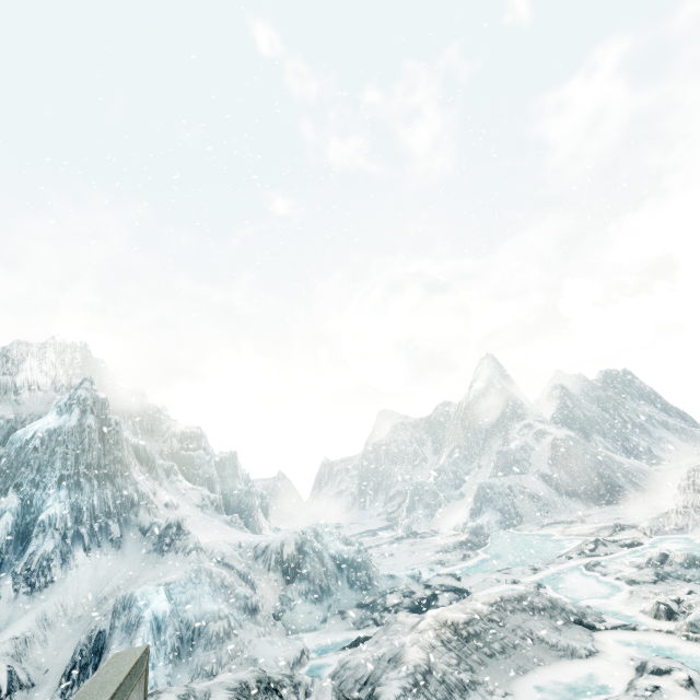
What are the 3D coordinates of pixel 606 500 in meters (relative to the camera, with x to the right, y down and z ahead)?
(33.89, 19.87, 46.25)

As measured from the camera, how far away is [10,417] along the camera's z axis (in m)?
29.5

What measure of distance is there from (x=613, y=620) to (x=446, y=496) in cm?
4845

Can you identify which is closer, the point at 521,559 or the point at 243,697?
the point at 243,697

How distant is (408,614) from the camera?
1806 centimetres

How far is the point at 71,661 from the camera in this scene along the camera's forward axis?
1448 cm

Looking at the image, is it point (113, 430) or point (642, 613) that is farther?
point (113, 430)

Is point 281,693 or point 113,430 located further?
point 113,430

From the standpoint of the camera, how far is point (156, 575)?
20141mm

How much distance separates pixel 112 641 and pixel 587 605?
21766mm

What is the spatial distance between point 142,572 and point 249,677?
49.4 feet

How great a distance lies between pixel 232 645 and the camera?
612 inches

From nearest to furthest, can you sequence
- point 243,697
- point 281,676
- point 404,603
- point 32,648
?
point 243,697
point 281,676
point 32,648
point 404,603

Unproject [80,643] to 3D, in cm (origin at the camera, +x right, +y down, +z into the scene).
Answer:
(-1146, 1248, 1488)

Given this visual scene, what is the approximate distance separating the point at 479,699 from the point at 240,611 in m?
12.7

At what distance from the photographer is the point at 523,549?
33156 mm

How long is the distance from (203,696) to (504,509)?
152 ft

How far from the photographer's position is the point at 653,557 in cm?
2017

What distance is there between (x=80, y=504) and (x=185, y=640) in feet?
42.5

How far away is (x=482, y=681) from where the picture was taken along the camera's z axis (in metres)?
11.7

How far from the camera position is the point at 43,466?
23.3 meters

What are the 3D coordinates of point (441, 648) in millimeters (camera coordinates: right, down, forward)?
(3419, 11157, 13102)

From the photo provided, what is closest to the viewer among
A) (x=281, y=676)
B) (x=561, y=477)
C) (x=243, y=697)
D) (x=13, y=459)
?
(x=243, y=697)
